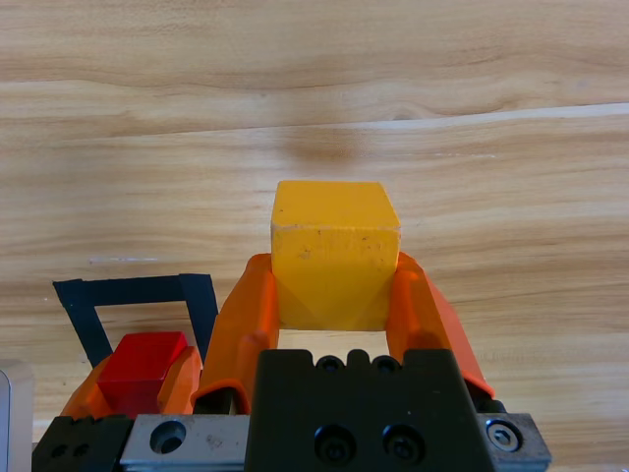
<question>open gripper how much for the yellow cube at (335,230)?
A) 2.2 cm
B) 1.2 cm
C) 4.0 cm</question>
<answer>C)</answer>
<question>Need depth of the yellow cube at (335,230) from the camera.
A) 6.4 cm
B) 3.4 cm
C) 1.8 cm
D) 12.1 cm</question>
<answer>D)</answer>
